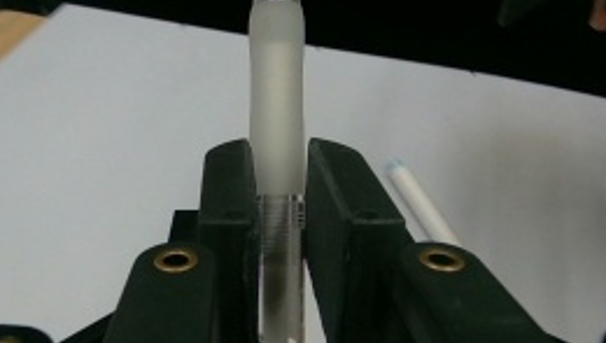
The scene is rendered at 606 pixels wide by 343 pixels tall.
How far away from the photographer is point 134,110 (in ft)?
1.225

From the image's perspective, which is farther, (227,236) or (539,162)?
(539,162)

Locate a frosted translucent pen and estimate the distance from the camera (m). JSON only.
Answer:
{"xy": [276, 103], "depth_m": 0.115}

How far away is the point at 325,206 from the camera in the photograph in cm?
9.4

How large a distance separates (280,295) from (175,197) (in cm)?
23.4

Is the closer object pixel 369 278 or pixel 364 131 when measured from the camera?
pixel 369 278

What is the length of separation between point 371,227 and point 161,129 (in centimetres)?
30.5

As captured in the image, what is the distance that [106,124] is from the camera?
14.21 inches

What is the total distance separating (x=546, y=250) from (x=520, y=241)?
14mm

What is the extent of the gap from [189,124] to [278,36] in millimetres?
251

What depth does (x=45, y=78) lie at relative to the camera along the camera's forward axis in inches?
15.65

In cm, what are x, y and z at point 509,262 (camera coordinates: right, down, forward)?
(11.5, 5.2, 29.6)

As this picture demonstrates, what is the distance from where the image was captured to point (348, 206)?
85 mm

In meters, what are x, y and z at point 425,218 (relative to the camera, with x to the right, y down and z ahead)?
(0.070, 0.028, 0.305)

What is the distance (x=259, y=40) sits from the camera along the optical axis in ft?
0.416

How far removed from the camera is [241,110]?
0.378 m

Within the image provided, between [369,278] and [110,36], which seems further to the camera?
[110,36]

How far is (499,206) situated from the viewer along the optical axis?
0.325 metres
